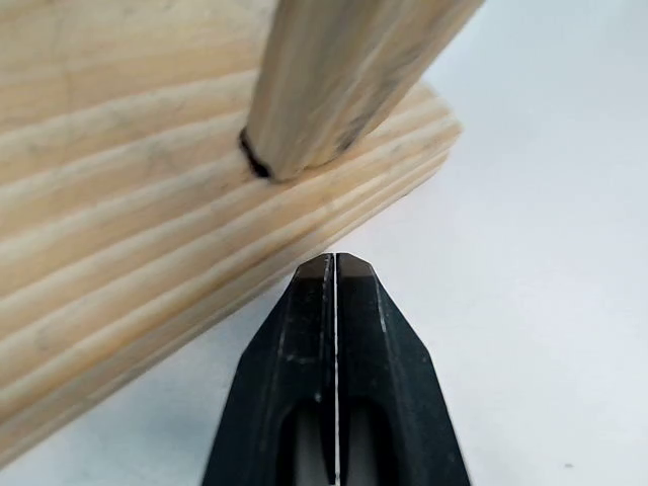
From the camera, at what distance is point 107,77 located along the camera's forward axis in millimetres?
93

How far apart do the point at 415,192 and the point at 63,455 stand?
144mm

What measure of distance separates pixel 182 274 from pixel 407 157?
0.09 metres

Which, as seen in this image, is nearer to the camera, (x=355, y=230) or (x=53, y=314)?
(x=53, y=314)

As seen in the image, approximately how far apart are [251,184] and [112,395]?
0.07 meters

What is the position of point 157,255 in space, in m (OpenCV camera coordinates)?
(-0.046, 0.001, 0.081)

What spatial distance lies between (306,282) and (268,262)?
0.064ft

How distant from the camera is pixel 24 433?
74mm

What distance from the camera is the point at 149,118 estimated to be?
9.1 cm

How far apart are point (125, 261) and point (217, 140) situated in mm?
44

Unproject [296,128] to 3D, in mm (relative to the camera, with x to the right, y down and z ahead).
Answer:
(-9, -30, 75)

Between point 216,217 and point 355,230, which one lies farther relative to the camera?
point 355,230

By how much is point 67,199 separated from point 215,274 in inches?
1.60

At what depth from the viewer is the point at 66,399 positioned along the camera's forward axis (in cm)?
7.5

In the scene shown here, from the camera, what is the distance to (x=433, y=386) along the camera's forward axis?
58 mm

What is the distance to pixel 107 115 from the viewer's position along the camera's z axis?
0.289 ft

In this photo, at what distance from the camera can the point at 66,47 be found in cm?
9.5

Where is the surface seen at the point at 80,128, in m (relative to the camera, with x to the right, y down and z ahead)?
(-0.070, -0.034, 0.085)

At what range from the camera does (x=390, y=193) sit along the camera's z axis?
4.77 inches

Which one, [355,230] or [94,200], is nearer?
[94,200]

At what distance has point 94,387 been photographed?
0.260ft
